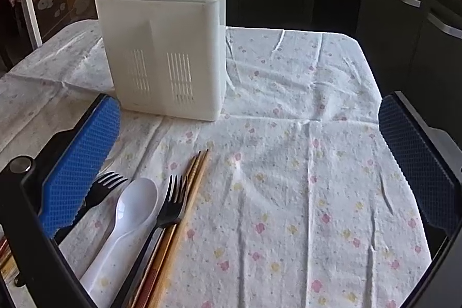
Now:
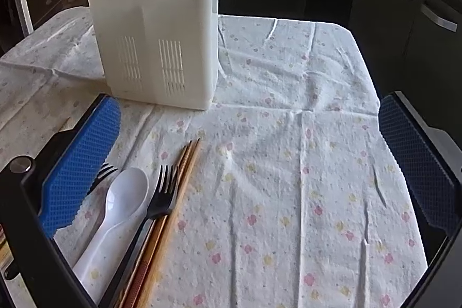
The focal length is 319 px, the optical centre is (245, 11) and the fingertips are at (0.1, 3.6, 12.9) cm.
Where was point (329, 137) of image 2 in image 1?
[336, 146]
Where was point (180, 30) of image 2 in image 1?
[188, 43]
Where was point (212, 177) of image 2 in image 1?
[221, 187]
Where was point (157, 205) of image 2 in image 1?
[166, 214]
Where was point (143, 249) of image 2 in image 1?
[152, 257]
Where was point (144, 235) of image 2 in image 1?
[154, 244]
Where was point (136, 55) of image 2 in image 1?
[144, 68]
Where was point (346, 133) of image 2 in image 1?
[353, 142]
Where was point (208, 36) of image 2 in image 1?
[216, 49]
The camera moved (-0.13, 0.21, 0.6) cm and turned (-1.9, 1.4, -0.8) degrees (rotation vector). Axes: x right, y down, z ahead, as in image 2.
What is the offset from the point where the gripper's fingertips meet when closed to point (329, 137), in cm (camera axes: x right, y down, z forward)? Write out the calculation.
In image 1: (336, 146)
Lens distortion: too large to triangulate
Depth ≈ 32.4 cm
Right of the camera ≈ 9.2 cm
Down from the camera ≈ 14.0 cm
Offset = (right, down, depth) − fingertips = (9.2, 14.0, 32.4) − (0.1, 3.6, 12.9) = (9.1, 10.4, 19.5) cm
Between the fingers? no
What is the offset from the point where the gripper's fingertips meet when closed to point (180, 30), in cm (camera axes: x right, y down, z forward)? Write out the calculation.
In image 1: (188, 43)
Lens distortion: small
Corrected for the turn = (188, 43) rotated by (1.9, -1.4, 0.8) degrees = (180, 32)
Disparity in y = 32 − 30 = 2 px, too small to triangulate
Depth ≈ 31.4 cm
Right of the camera = (x − centre x) × depth / focal length = (180 − 245) × 31.4 / 319 = -6.4 cm
Down from the camera = (y − centre y) × depth / focal length = (30 − 11) × 31.4 / 319 = 1.9 cm
Offset = (right, down, depth) − fingertips = (-6.4, 1.9, 31.4) − (0.1, 3.6, 12.9) = (-6.5, -1.7, 18.5) cm
Between the fingers? no
